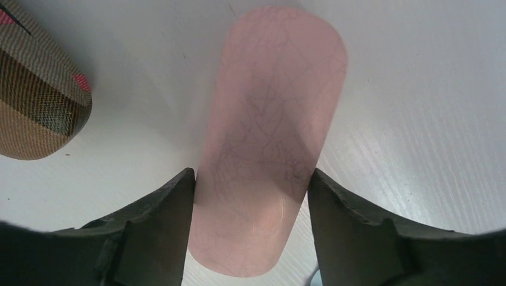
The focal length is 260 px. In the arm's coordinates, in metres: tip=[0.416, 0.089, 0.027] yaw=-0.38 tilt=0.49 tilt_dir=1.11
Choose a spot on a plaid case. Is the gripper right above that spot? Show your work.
Plaid case: pixel (45, 87)
Where the gripper would land: (252, 172)
Offset right in the picture ≈ -0.094 m
Offset up in the picture ≈ 0.052 m
Picture right, in the arm's axes = (cos(yaw), sin(yaw)) = (cos(-0.38), sin(-0.38)) = (0.929, -0.371)
Picture up, in the arm's axes = (-sin(yaw), cos(yaw)) = (0.371, 0.929)
Move = offset right · picture right + offset up · picture up = -0.094 · (0.929, -0.371) + 0.052 · (0.371, 0.929) = (-0.068, 0.083) m
Goal = tip + move = (0.416, 0.089) + (-0.068, 0.083) = (0.348, 0.172) m
Distance to move = √((-0.068)² + 0.083²) = 0.107 m
Lined up (within 0.02 m)? 0.107 ≥ 0.02, so no
